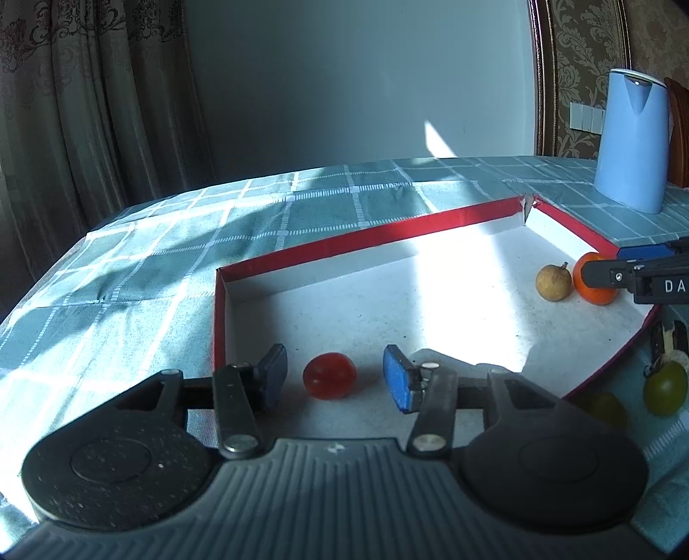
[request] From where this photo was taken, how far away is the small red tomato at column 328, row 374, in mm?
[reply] 154 mm.
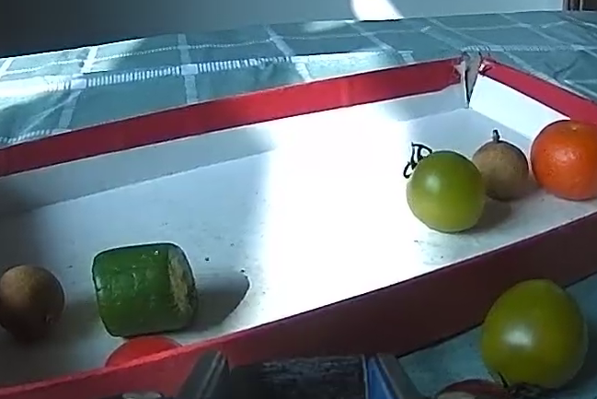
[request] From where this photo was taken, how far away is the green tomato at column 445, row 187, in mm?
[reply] 287 mm.
